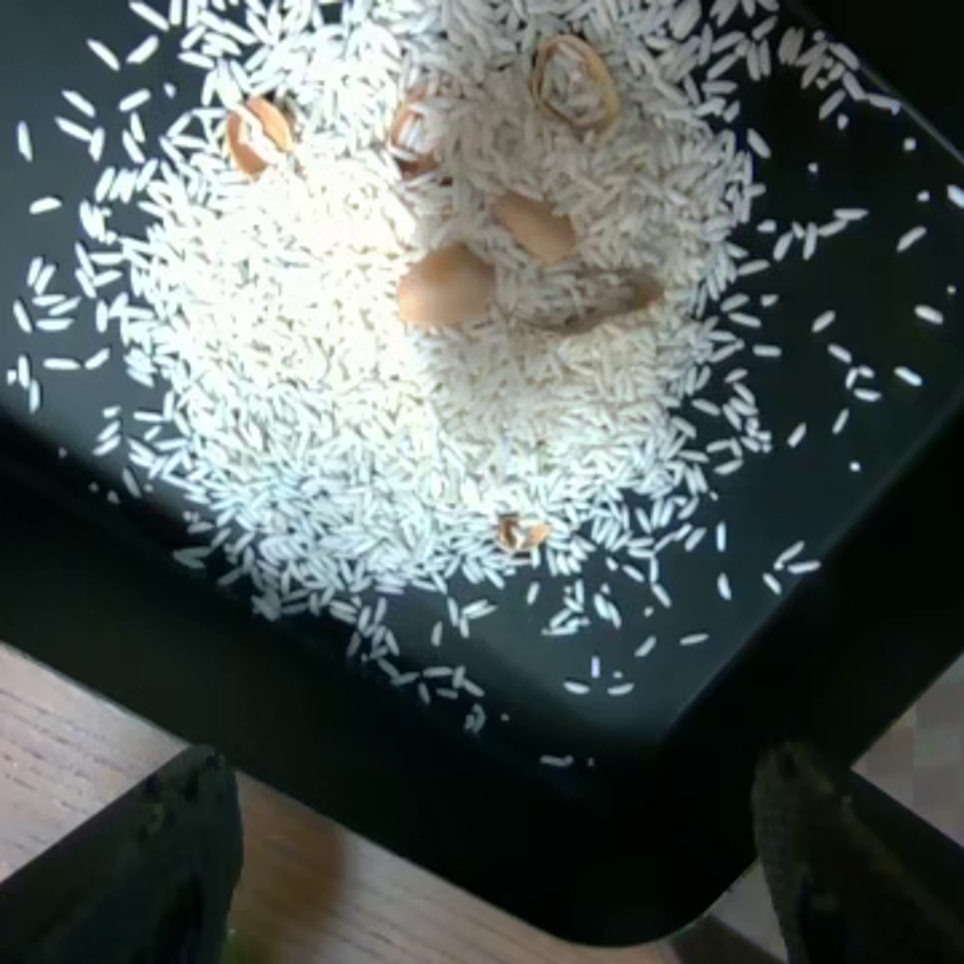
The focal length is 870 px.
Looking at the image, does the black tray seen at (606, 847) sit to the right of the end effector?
Yes.
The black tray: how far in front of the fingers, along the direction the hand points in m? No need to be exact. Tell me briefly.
Estimated 0.08 meters.
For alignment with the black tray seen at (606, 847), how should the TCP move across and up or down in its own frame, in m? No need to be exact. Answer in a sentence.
Shift 0.03 meters right and 0.10 meters down.
